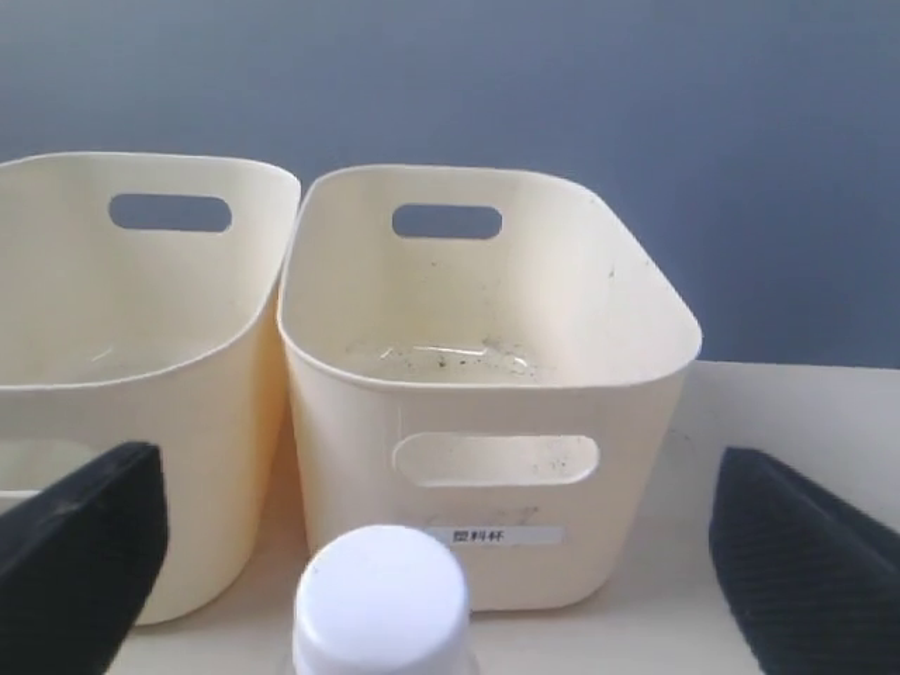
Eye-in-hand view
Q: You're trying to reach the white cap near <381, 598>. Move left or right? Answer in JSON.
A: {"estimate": "left"}
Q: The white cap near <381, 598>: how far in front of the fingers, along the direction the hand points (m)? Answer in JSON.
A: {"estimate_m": 0.020}
